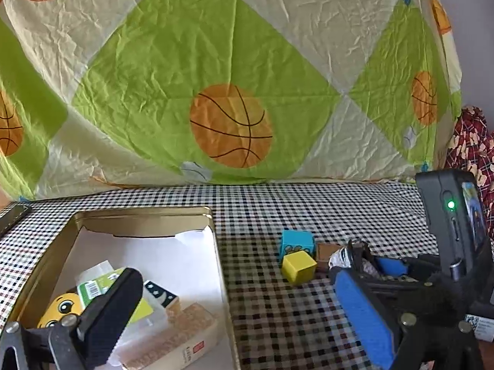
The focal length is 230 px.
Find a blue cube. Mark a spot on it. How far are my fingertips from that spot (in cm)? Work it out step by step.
Where the fingertips would meet: at (237, 264), depth ~ 13.1 cm
Blue cube: at (294, 241), depth ~ 27.2 cm
Ahead = object depth - fingertip depth = 27.2 - 13.1 = 14.1 cm
Right of the fingertips ~ 6.8 cm
Down from the fingertips ~ 1.1 cm
Distance = sqrt(ahead**2 + right**2 + down**2) = sqrt(14.1**2 + 6.8**2 + 1.1**2) = 15.7 cm
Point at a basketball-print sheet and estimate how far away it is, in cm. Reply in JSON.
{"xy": [97, 67], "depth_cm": 30.0}
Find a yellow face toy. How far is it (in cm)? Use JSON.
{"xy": [67, 303], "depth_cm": 15.2}
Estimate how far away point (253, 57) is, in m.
0.35
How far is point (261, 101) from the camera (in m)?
0.39
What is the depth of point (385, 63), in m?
0.39
